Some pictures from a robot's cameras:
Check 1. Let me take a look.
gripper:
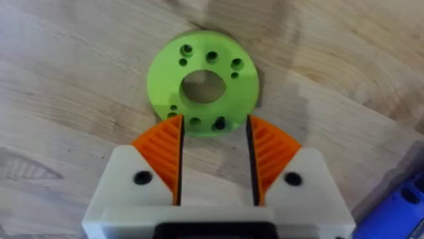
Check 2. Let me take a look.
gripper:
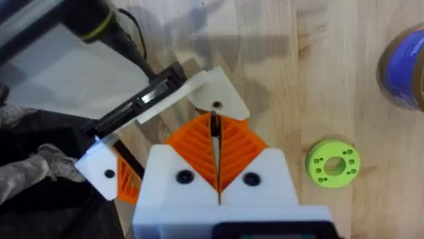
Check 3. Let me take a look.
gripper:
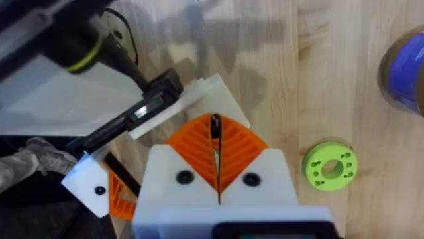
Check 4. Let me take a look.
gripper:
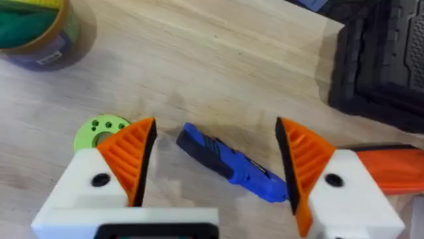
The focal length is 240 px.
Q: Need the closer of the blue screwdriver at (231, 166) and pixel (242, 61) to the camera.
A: the blue screwdriver at (231, 166)
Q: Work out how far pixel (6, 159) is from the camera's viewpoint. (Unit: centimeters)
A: approx. 35.4 cm
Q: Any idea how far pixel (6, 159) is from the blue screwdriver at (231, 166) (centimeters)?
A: approx. 33.0 cm
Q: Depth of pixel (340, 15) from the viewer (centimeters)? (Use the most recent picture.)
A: approx. 158.8 cm
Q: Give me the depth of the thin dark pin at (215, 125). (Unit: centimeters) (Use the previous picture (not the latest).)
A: approx. 18.1 cm
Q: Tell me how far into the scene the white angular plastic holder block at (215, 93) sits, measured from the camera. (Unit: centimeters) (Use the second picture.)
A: approx. 22.2 cm
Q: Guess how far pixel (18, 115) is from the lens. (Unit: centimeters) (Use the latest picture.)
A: approx. 36.4 cm
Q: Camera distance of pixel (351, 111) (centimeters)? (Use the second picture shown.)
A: approx. 40.9 cm
